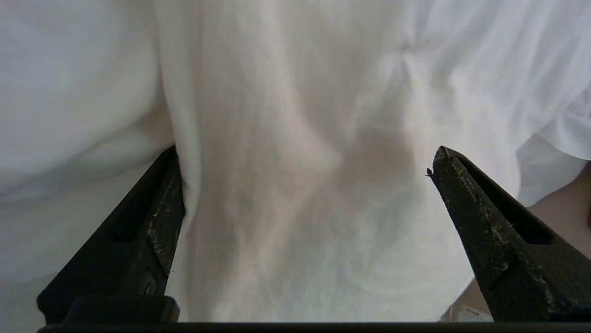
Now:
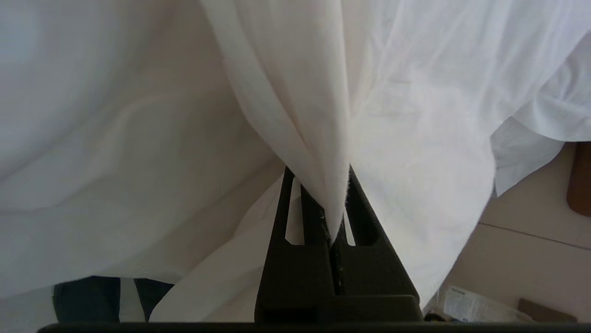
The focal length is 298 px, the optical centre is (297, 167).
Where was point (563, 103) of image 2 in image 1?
[588, 121]
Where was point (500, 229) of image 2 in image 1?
hidden
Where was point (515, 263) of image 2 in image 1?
hidden
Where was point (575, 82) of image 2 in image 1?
out of view
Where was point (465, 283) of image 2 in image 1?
[479, 303]
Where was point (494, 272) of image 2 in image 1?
hidden
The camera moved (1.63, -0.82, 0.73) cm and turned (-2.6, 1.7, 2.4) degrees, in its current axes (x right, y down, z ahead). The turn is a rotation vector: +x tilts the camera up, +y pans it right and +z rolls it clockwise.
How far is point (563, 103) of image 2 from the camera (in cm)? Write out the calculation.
Same point in image 1: (588, 121)
Lens distortion: small
Without the rotation = (588, 121) rotated by (2.6, -1.7, -2.4) degrees = (571, 97)
Shift in x = 571 − 563 = 8 px, too small to triangulate
Depth by eye ≈ 34.7 cm
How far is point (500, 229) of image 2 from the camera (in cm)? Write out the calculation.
Same point in image 1: hidden, so can't triangulate
Depth by eye ≈ 76.1 cm
